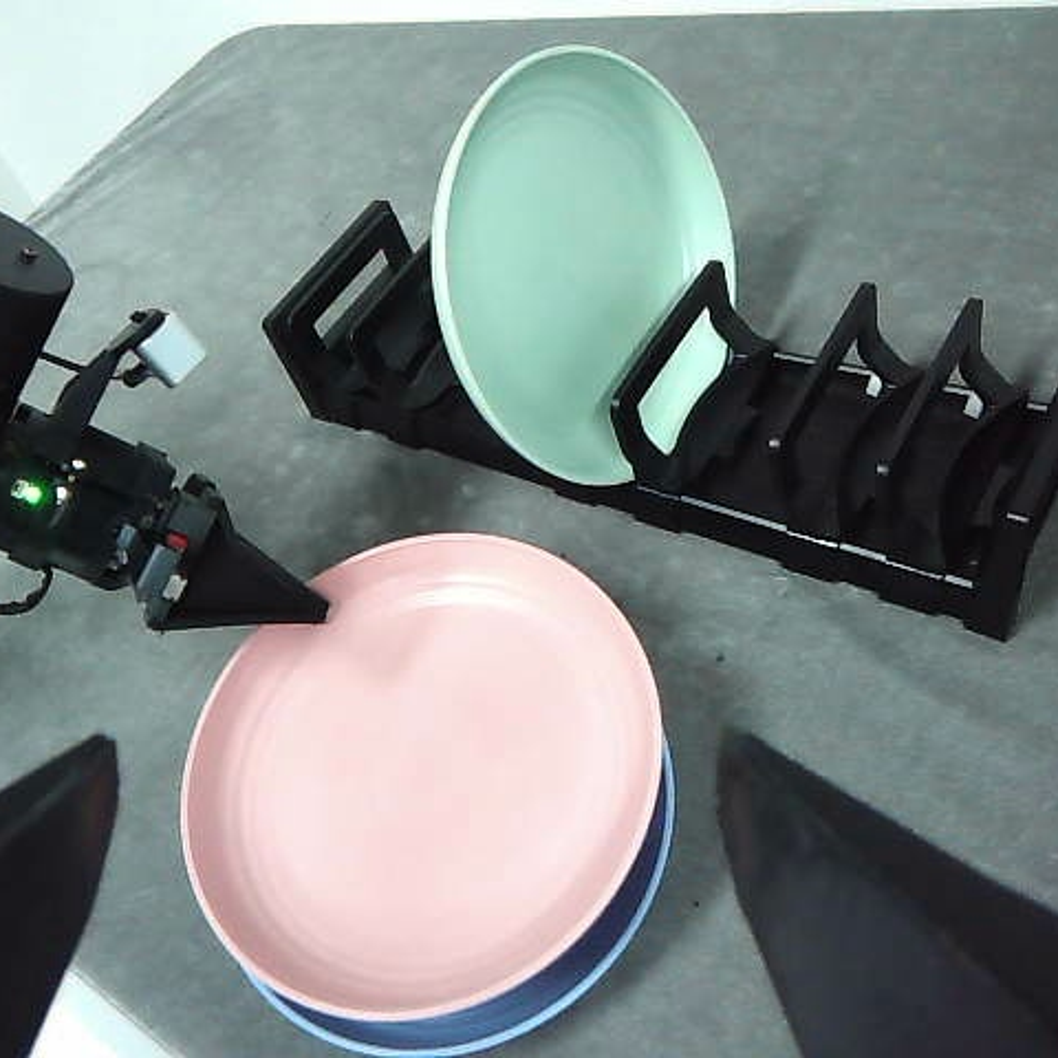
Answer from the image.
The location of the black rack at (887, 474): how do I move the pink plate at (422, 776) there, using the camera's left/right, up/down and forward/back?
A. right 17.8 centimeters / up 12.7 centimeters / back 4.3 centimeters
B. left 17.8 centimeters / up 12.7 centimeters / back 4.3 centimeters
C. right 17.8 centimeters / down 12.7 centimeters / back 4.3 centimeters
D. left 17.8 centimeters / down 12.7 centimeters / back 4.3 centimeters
A.
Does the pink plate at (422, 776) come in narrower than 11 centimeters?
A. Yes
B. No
B.
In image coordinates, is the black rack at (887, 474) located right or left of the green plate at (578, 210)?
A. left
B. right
B.
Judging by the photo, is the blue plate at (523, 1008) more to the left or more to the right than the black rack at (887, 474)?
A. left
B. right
A.
